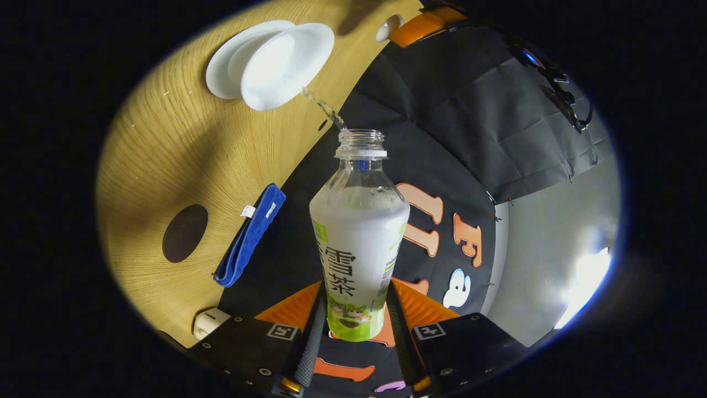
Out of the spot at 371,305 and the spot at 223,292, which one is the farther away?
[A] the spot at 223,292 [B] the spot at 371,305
[A] the spot at 223,292
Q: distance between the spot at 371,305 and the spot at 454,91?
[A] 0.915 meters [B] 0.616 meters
[A] 0.915 meters
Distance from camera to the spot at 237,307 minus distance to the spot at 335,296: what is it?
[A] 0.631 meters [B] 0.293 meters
[B] 0.293 meters
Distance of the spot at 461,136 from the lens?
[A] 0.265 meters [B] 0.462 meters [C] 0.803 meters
[C] 0.803 meters
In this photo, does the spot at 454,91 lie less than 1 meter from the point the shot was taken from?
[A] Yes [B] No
[A] Yes
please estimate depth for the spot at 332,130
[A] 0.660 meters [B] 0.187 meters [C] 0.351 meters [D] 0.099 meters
[A] 0.660 meters
